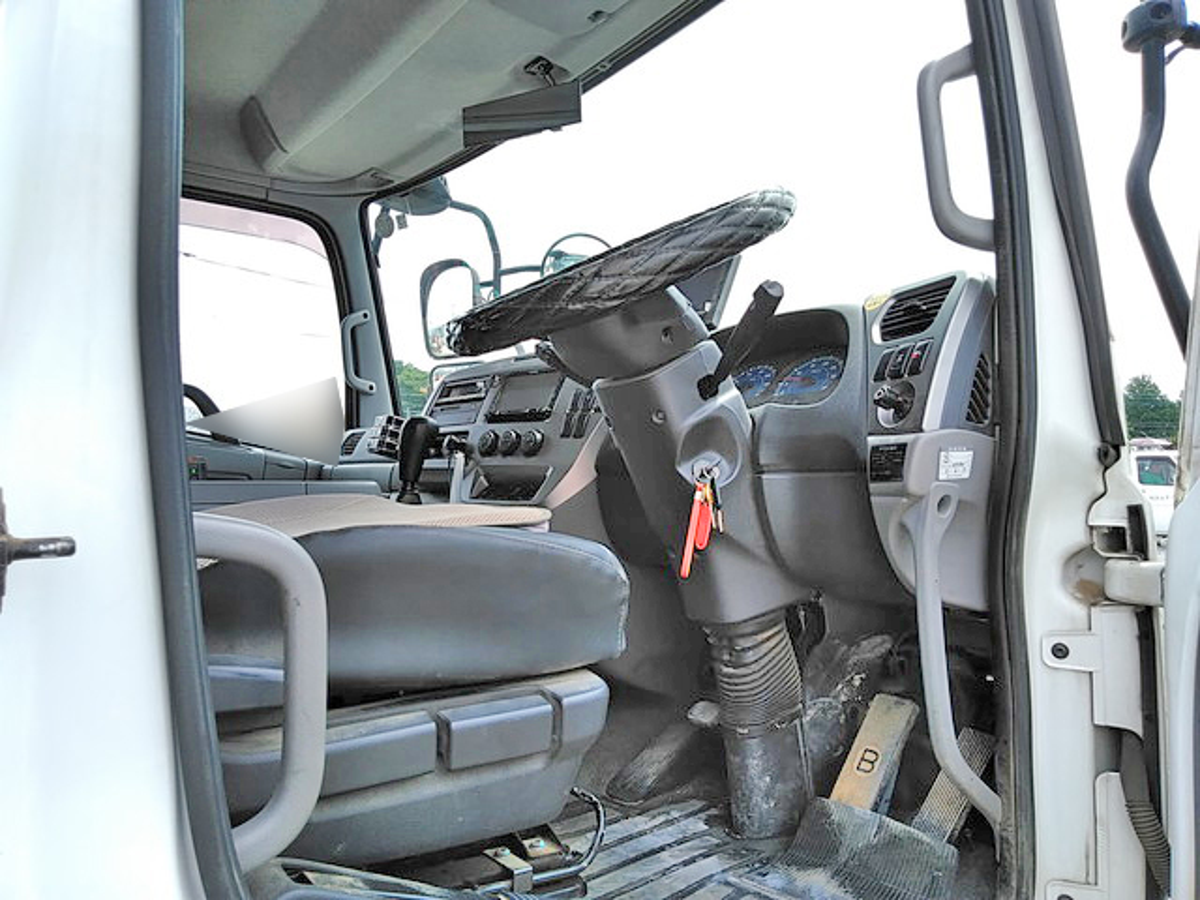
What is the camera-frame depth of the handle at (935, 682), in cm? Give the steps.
Edge pixels: (946, 483), (997, 840)
Actual size across the line of sight ≈ 40.1 cm
Size in the image = √((997 - 946)² + (840 - 483)²) = 361 px
Focal length ≈ 940 px
Depth = focal length × actual size / size in the image = 940 × 40.1 / 361 = 104.4 cm
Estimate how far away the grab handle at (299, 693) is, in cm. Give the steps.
Edge pixels: (222, 515), (267, 864)
Actual size across the line of sight ≈ 22.8 cm
Size in the image = √((267 - 222)² + (864 - 515)²) = 352 px
Depth = focal length × actual size / size in the image = 940 × 22.8 / 352 = 60.9 cm
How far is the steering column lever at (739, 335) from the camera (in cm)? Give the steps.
Edge pixels: (778, 281), (704, 400)
Actual size across the line of sight ≈ 16.2 cm
Size in the image = √((778 - 704)² + (400 - 281)²) = 140 px
Depth = focal length × actual size / size in the image = 940 × 16.2 / 140 = 108.8 cm
